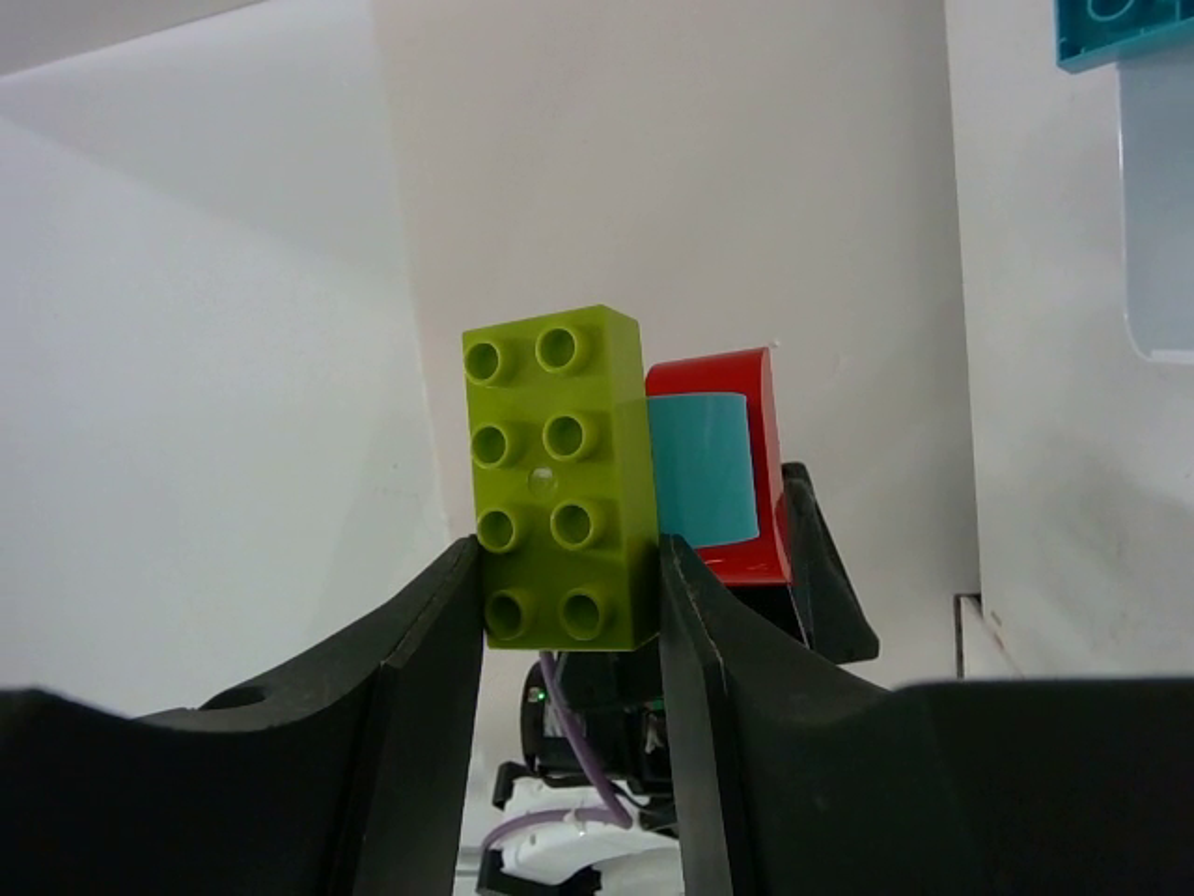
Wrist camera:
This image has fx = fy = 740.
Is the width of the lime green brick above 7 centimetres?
Nope.
